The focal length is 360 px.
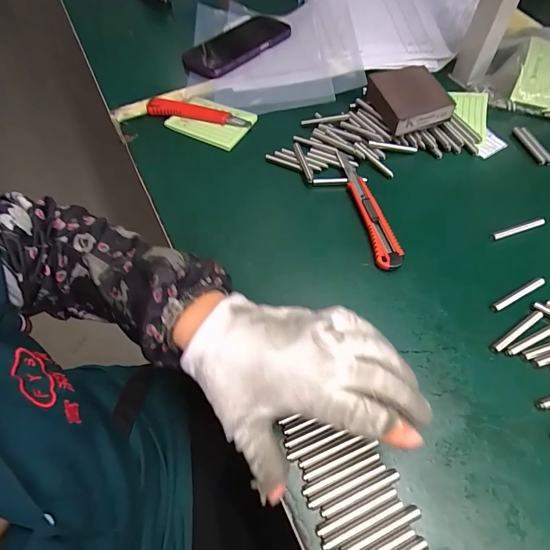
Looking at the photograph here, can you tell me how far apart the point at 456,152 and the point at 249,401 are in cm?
37.6

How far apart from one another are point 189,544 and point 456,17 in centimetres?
78.3

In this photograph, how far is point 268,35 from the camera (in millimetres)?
565

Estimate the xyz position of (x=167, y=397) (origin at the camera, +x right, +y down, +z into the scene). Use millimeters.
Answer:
(-129, 147, 438)

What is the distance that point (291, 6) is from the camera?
0.621m

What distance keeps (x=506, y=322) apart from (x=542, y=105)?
31.4cm

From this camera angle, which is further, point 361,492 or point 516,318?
point 516,318

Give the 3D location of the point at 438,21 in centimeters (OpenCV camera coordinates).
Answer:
(25.1, -38.9, 56.0)

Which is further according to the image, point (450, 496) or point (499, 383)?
point (499, 383)

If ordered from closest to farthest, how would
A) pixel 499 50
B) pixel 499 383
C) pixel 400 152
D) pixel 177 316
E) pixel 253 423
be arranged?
pixel 253 423 → pixel 177 316 → pixel 499 383 → pixel 400 152 → pixel 499 50

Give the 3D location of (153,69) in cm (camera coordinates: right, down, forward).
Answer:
(-35.7, -60.6, 107.6)

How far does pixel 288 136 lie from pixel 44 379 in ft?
1.192

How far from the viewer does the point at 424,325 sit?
1.032 ft

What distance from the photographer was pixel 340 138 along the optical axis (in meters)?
0.425

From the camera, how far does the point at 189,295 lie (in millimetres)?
252

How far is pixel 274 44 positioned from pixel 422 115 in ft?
0.930

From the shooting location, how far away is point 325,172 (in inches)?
16.15

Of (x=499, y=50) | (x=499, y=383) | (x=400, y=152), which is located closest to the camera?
(x=499, y=383)

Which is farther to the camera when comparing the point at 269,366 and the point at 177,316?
the point at 177,316

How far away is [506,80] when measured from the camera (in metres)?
0.466

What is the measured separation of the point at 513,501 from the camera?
24.6 cm

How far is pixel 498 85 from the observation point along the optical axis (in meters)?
0.470

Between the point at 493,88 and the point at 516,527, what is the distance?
1.598ft
